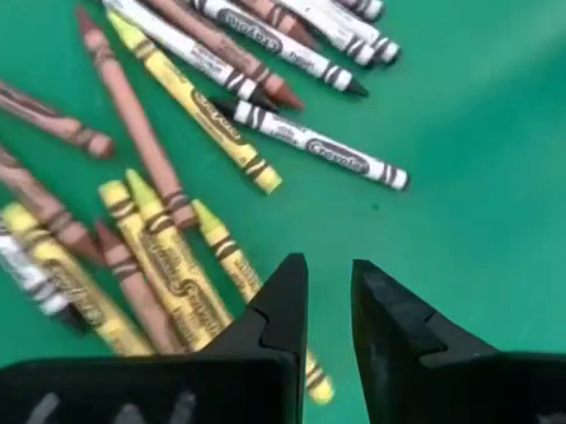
the spot at (x=76, y=314) depth (from camera): 144 mm
the spot at (x=84, y=235) or the spot at (x=492, y=86) farther away: the spot at (x=492, y=86)
the spot at (x=327, y=276) or the spot at (x=547, y=188) farther away: the spot at (x=547, y=188)
the spot at (x=76, y=314) to the spot at (x=443, y=340) dist: 126 mm
the spot at (x=84, y=235) to the spot at (x=327, y=276) dist: 94 mm
camera range to the spot at (x=421, y=410): 62 mm
